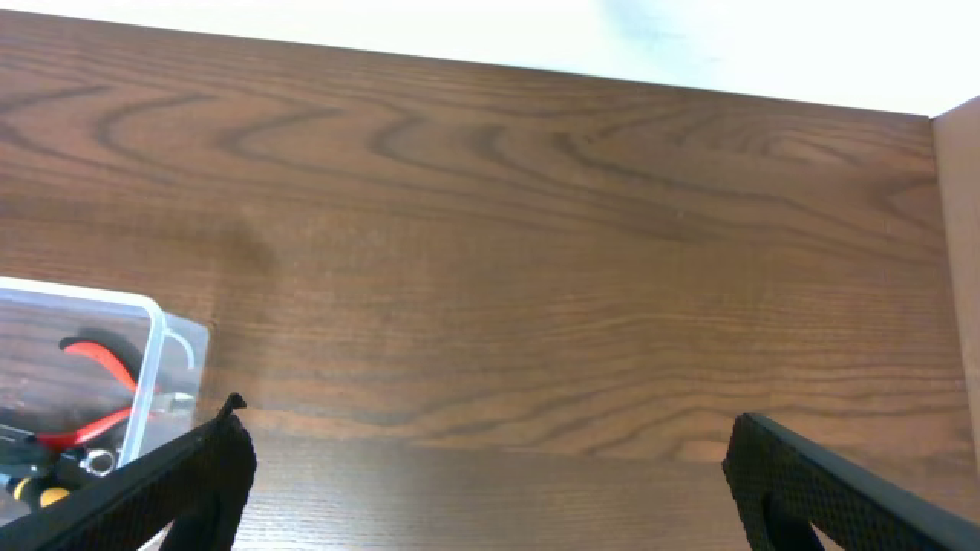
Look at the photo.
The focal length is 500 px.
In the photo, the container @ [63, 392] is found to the left of the gripper.
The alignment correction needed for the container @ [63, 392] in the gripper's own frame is 33.5 cm to the left and 17.6 cm down.
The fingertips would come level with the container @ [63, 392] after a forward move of 24.0 cm.
